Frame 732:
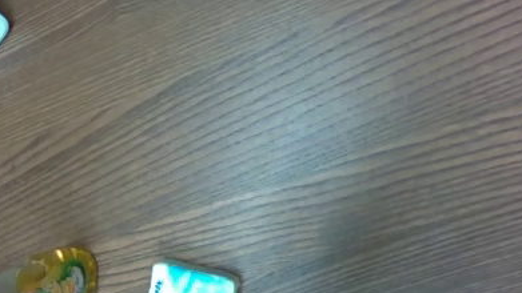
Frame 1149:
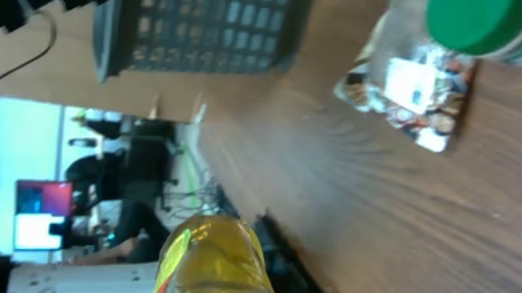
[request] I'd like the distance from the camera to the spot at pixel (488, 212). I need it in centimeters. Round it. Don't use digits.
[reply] thirty-seven centimetres
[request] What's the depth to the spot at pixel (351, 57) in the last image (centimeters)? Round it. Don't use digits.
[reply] fifty-four centimetres
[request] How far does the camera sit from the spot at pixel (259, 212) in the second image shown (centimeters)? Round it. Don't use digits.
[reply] seventy-two centimetres
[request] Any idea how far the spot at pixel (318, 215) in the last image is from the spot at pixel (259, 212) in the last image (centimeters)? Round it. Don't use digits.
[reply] seventeen centimetres
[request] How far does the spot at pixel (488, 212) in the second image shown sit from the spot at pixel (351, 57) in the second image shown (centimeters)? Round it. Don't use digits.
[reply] twenty-five centimetres
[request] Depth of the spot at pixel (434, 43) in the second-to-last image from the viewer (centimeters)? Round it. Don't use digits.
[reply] thirty-seven centimetres
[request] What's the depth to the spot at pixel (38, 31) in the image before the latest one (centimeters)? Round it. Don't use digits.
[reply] forty-two centimetres
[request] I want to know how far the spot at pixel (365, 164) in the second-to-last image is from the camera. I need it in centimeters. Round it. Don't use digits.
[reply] thirty-seven centimetres
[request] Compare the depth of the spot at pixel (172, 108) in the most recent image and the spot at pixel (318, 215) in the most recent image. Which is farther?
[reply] the spot at pixel (172, 108) in the most recent image
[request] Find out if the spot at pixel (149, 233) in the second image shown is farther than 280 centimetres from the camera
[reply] no
